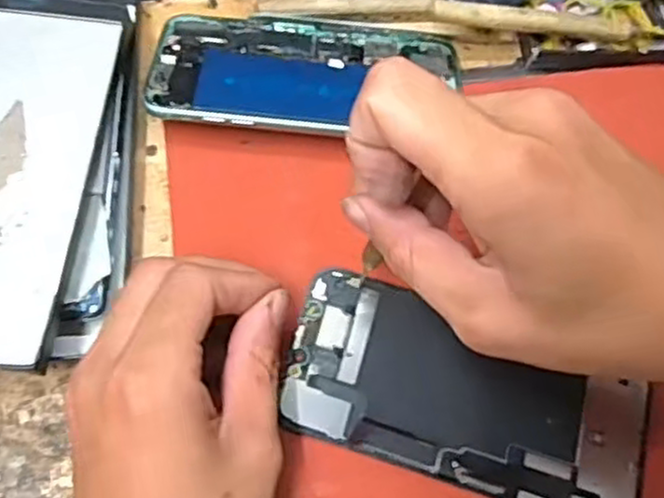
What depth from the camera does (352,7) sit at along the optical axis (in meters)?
0.374

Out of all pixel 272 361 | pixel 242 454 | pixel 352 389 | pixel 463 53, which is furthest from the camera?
pixel 463 53

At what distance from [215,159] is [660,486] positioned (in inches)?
9.13

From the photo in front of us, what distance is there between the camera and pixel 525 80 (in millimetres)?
375

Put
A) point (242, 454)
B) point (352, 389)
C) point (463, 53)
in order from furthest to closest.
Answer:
point (463, 53) → point (352, 389) → point (242, 454)

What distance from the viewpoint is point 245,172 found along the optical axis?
1.128 ft

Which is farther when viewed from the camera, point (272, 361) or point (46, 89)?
point (46, 89)

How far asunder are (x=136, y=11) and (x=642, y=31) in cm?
25.8

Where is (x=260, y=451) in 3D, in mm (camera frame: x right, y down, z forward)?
(-26, 70, 263)

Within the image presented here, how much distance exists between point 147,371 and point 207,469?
0.122 ft

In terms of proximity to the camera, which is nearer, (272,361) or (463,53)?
(272,361)

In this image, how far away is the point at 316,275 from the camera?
1.077ft

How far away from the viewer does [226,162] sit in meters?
0.345

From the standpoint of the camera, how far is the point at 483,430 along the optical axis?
1.023 feet

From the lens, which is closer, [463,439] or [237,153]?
[463,439]

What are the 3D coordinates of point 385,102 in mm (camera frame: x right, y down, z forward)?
(15, -44, 218)

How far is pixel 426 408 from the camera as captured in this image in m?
0.314

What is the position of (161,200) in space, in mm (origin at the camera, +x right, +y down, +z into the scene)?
(-81, -23, 343)

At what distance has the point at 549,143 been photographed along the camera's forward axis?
0.212m

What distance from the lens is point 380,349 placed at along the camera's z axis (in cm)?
32.0

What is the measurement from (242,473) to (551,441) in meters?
0.132

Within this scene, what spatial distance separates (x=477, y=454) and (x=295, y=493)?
0.243 ft

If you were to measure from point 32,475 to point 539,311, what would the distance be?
0.683ft
